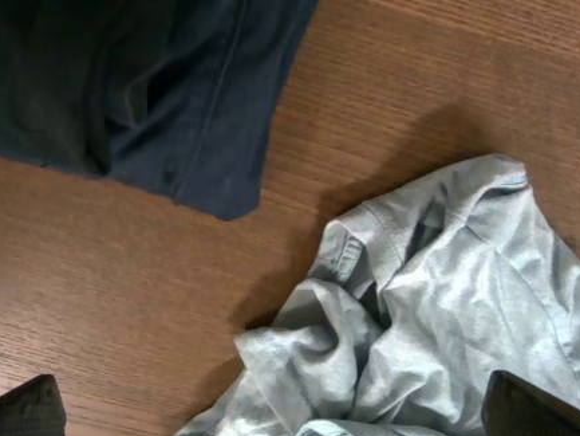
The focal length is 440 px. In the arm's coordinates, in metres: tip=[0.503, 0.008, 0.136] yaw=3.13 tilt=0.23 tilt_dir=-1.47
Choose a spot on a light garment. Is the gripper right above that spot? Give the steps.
Light garment: pixel (446, 294)
Going straight down, the gripper lands at: (282, 246)
Error right in the picture ≈ 0.090 m
Error up in the picture ≈ -0.025 m
Picture right, in the arm's axes = (cos(yaw), sin(yaw)) = (cos(3.13), sin(3.13)) = (-1.000, 0.012)
Picture up, in the arm's axes = (-sin(yaw), cos(yaw)) = (-0.012, -1.000)
Move = error right · picture right + error up · picture up = 0.090 · (-1.000, 0.012) + (-0.025) · (-0.012, -1.000) = (-0.090, 0.026) m
New position = tip + move = (0.503, 0.008) + (-0.090, 0.026) = (0.413, 0.034) m
Distance to move = √((-0.090)² + 0.026²) = 0.094 m
Lined up (within 0.02 m)? 0.094 ≥ 0.02, so no
